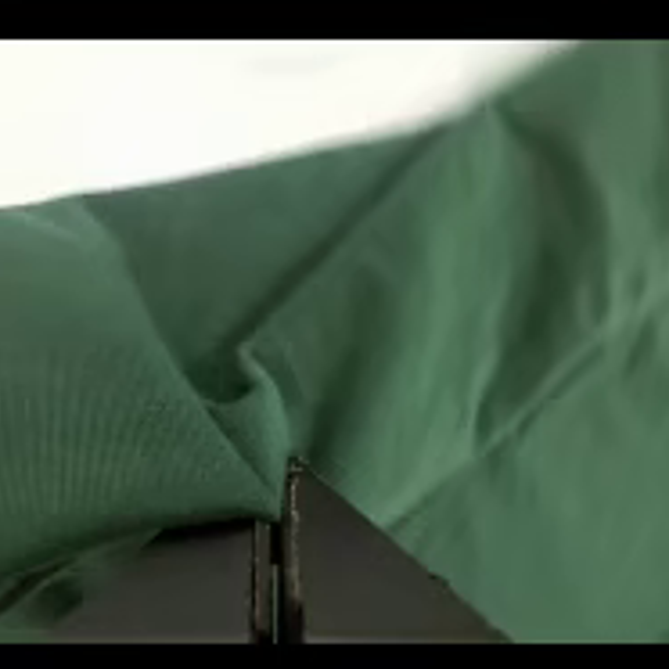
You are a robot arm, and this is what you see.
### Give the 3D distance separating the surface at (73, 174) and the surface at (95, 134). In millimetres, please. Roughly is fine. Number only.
11

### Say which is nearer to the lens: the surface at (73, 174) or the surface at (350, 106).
surface at (73, 174)

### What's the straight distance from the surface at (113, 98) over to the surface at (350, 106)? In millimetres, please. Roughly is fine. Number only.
71

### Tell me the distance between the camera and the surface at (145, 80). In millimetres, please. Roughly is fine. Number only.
215

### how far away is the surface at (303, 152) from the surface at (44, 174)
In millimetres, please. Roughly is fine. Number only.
73

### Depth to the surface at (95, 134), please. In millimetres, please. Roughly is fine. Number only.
213

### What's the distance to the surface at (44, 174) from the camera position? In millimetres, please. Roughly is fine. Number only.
209

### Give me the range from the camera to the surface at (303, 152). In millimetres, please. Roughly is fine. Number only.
245

